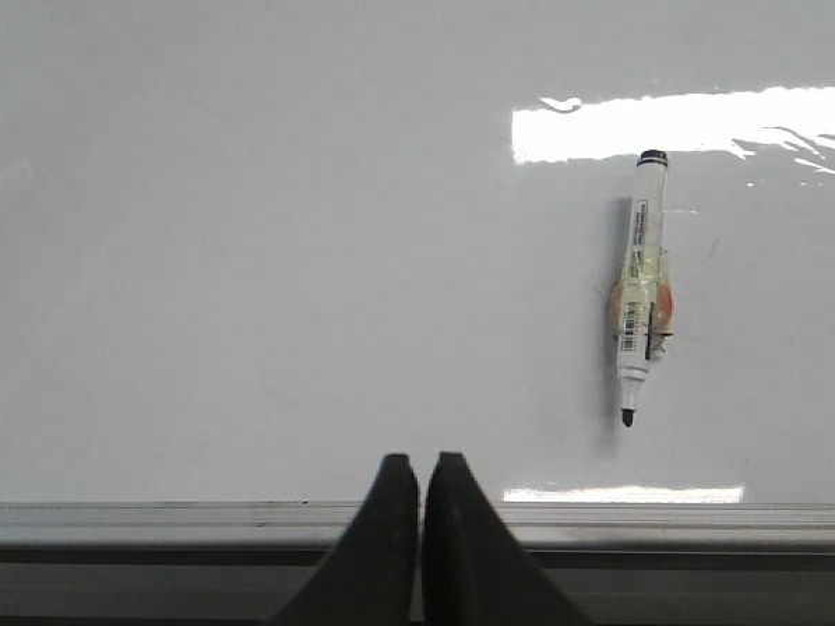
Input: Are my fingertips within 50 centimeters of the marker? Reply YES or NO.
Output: YES.
